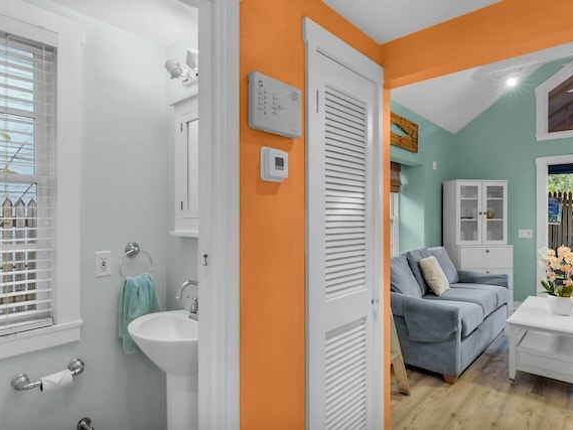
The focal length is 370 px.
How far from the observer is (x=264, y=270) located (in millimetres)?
1343

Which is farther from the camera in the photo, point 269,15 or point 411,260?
point 411,260

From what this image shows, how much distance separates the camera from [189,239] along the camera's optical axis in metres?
2.07

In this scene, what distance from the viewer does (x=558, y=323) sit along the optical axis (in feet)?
9.33

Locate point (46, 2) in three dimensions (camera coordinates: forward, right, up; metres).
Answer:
(1.72, -1.11, 0.99)

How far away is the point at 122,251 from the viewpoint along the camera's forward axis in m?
2.01

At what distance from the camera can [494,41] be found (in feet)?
5.27

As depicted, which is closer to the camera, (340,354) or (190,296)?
(340,354)

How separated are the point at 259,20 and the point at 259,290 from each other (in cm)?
97

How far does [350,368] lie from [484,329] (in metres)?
2.31

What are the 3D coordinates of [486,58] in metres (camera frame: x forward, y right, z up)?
(1.69, 0.92, 0.72)

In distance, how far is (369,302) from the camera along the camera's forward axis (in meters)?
1.92

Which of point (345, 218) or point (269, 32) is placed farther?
point (345, 218)

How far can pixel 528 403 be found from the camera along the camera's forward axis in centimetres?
265

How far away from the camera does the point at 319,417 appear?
1.57 m

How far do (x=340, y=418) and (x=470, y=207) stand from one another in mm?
4199

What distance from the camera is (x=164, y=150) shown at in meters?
2.18

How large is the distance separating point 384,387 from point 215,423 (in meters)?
1.19

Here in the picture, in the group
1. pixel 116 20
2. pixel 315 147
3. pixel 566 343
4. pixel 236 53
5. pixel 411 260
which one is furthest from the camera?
pixel 411 260

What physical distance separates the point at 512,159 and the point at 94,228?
5393 millimetres

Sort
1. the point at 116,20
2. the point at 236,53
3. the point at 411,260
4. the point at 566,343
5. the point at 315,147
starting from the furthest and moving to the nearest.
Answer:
the point at 411,260, the point at 566,343, the point at 116,20, the point at 315,147, the point at 236,53

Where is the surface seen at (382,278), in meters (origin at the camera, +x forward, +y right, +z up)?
(2.00, 0.52, -0.34)

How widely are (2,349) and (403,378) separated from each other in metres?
2.48
